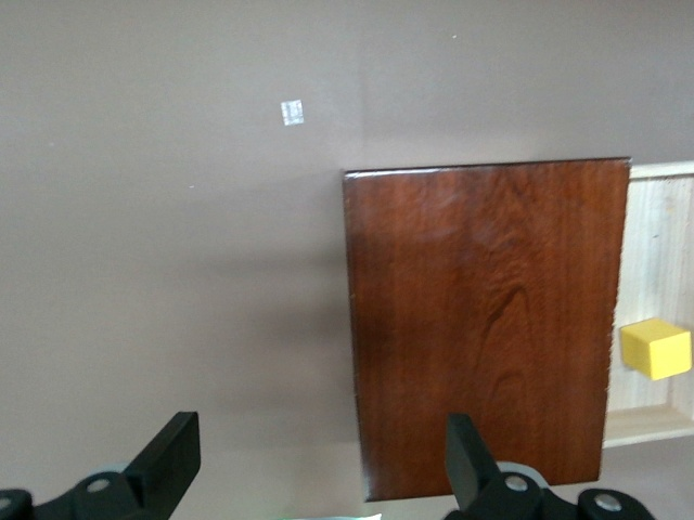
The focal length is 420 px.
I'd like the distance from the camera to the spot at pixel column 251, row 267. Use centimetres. 58.7
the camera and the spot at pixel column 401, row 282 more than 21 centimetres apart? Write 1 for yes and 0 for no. 1
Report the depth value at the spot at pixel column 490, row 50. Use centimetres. 53.5
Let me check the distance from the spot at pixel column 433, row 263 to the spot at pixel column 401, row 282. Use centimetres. 3.3
